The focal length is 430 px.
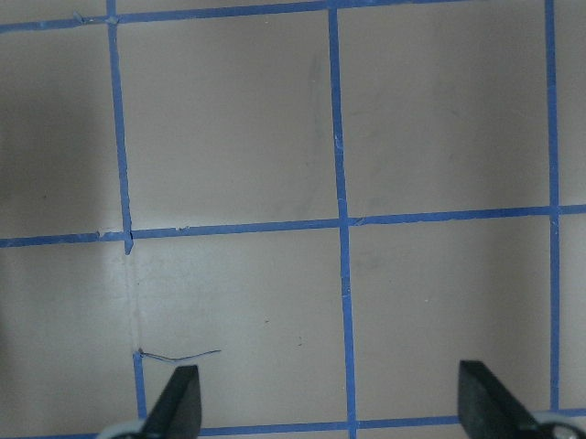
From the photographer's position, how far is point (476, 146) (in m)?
0.48

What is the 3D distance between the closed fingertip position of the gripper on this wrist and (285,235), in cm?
32.8

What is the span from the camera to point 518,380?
19.54 inches

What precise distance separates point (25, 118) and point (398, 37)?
1.398 feet

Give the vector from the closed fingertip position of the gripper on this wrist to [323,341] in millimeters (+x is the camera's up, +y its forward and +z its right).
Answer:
(-84, 335, 22)

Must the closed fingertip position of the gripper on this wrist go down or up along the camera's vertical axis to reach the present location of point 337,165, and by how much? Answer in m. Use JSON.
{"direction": "up", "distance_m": 0.118}

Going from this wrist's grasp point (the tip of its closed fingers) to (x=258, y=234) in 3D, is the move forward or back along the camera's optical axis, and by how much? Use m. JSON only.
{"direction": "forward", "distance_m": 0.325}

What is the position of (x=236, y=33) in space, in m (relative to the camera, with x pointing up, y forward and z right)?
(0.205, 0.468, -0.064)

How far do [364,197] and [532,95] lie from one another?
0.709 ft

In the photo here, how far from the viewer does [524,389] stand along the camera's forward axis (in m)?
0.50

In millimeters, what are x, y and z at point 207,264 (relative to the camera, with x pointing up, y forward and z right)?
(-52, 489, -100)

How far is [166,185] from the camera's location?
0.48 meters

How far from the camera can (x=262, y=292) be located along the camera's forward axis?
1.610 feet

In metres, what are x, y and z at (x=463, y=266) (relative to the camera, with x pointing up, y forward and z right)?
(-0.054, 0.486, 0.193)

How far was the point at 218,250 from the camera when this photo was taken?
0.49 m

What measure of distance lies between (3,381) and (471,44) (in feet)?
2.18

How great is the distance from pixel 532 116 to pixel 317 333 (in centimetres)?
34.4

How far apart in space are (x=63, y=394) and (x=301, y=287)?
1.019 ft

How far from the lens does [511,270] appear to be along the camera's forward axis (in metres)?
0.49

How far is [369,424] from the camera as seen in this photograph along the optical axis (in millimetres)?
502

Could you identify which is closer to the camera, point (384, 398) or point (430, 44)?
point (430, 44)

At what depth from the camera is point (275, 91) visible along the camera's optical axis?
47.3cm

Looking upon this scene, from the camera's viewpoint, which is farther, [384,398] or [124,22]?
[384,398]

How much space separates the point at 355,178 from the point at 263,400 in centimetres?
28.0
